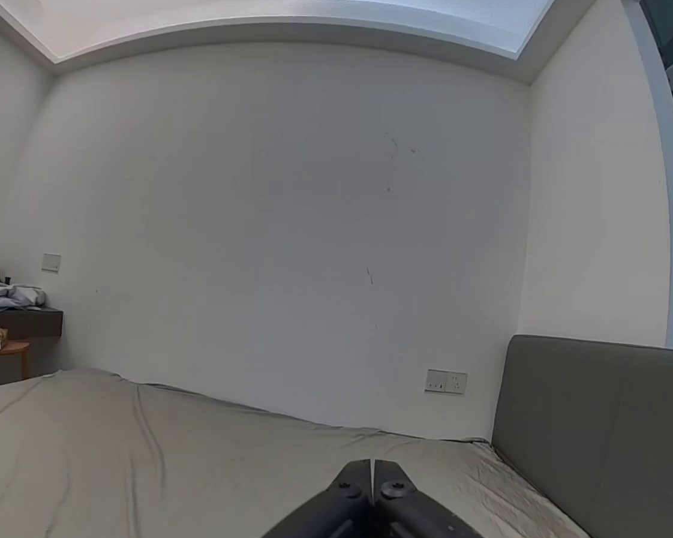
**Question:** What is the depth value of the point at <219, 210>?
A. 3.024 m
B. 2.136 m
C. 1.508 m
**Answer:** C.

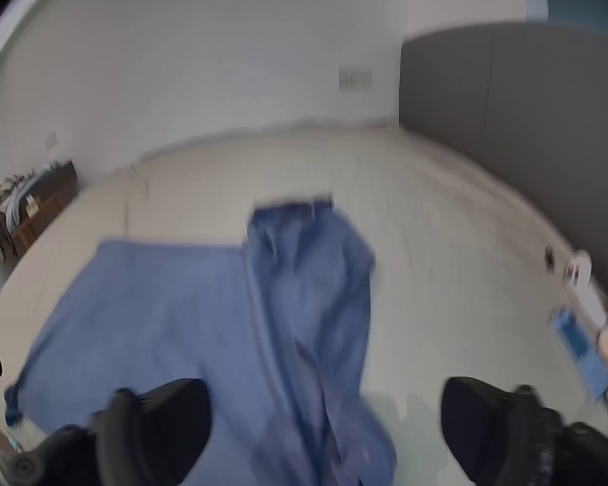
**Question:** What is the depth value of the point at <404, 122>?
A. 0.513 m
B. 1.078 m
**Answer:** B.

